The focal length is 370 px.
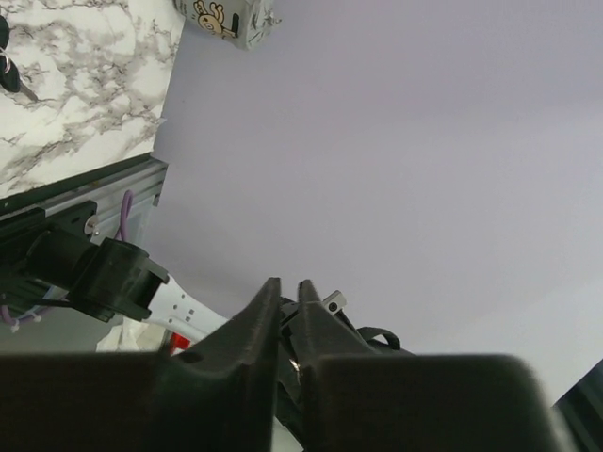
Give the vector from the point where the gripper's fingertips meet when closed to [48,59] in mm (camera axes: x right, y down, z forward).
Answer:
(-234, -179, 194)

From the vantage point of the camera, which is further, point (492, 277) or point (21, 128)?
point (492, 277)

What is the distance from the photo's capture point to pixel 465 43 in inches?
22.05

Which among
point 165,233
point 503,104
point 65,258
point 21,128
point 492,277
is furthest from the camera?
point 165,233

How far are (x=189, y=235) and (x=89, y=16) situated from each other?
438mm

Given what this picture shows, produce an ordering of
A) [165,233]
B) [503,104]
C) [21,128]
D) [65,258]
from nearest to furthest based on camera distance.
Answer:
[21,128] < [65,258] < [503,104] < [165,233]

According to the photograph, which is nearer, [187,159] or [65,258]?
[65,258]

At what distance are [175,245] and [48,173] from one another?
36.0cm

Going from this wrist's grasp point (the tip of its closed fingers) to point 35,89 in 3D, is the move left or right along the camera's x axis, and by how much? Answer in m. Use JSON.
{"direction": "left", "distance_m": 0.246}

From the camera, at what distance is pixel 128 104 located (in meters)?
0.504

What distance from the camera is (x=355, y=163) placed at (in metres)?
0.647

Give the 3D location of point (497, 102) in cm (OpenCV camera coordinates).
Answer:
(30.7, -20.3, 57.9)

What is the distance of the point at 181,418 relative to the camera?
0.046 m

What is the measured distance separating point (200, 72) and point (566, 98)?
591mm

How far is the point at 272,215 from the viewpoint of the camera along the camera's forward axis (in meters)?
0.703

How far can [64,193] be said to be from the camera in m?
0.455

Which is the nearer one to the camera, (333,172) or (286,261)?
(333,172)

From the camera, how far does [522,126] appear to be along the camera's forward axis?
1.921 ft

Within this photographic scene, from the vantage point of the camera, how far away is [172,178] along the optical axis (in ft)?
2.318

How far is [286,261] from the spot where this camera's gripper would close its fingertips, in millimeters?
585

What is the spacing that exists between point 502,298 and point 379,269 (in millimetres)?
237

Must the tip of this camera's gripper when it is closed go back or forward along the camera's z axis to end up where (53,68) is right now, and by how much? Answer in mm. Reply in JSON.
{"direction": "forward", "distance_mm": 203}

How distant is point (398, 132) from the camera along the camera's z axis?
0.619 metres

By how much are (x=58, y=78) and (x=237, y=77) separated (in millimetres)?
315

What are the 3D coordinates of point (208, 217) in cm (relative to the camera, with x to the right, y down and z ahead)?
(-18.7, -2.4, 72.5)

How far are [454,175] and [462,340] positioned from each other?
1.117 feet

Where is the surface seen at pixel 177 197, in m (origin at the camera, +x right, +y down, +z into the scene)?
(-0.247, -0.065, 0.719)
